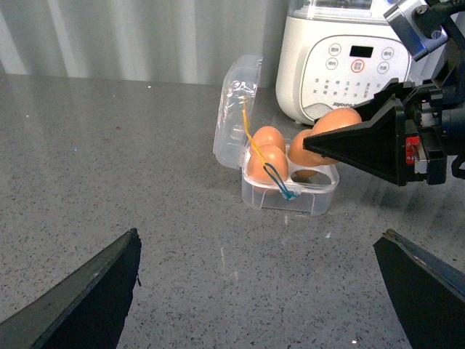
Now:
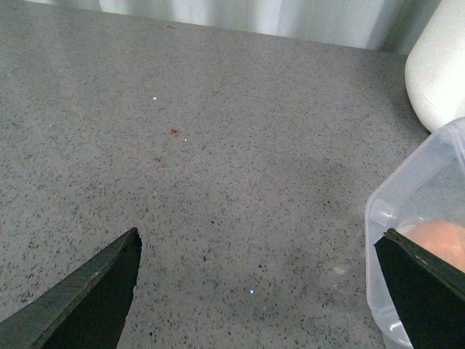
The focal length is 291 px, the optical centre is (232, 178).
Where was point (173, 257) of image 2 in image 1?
[115, 177]
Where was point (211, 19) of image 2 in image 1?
[150, 75]
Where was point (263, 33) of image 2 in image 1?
[188, 82]
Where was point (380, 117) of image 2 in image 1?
[262, 114]
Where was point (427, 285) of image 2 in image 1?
on the gripper
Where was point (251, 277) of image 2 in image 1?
[165, 180]
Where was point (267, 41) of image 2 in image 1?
[191, 85]
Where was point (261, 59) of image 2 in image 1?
[185, 93]
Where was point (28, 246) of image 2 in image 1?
[17, 181]
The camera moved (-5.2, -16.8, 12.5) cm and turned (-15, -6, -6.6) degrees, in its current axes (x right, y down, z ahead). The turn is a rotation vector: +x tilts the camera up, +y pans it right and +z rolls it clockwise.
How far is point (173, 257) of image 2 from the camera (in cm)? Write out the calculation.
Same point in image 1: (115, 177)
Lens distortion: small
Without the rotation = (115, 177) rotated by (15, 6, 6.6) degrees = (150, 88)
Parallax in y = 88 - 257 = -169 px
Pixels from centre = 88 - 178 = -90 px
Depth = (focal length * move down - pixels from centre * move ahead) / parallax = (291 * (-16.8) - (-90) * 12.5) / (-169) = (-4888.8 - (-1125)) / (-169) = -3763.8 / (-169) = 22.3 cm
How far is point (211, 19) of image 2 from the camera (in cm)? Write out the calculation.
Same point in image 1: (150, 75)
Lens distortion: small
Without the rotation = (150, 75) rotated by (15, 6, 6.6) degrees = (191, -27)
Parallax in y = -27 - 19 = -46 px
Pixels from centre = -27 - 178 = -205 px
Depth = (focal length * move down - pixels from centre * move ahead) / parallax = (291 * (-16.8) - (-205) * 12.5) / (-46) = (-4888.8 - (-2562.5)) / (-46) = -2326.3 / (-46) = 50.6 cm
